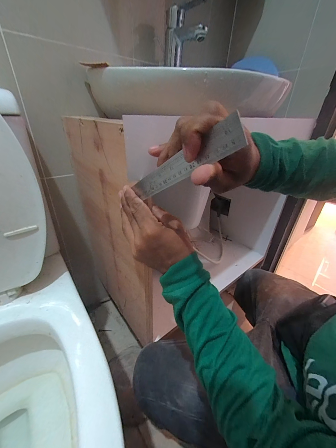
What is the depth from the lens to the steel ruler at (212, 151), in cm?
21.2
